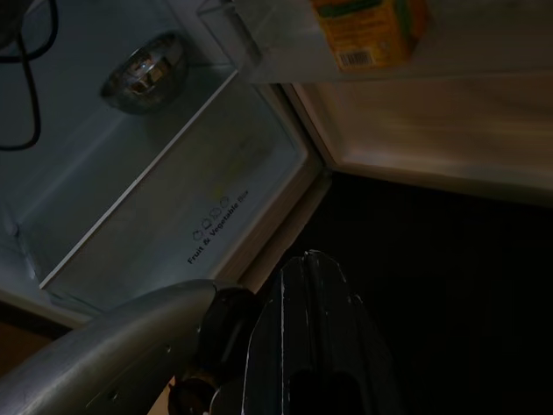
Prompt: Can you see whether the surface at (176, 275) or the surface at (16, 380) is farther from the camera? Tell me briefly.
Response: The surface at (176, 275).

Prompt: For my depth test, please say which of the surface at (366, 342) and the surface at (294, 97) is the farther object. Tell me briefly.
Response: The surface at (294, 97), I'd say.

Prompt: How far away from the viewer does the surface at (334, 354) sit? Round it. Tell me briefly.
Response: Roughly 0.07 m.

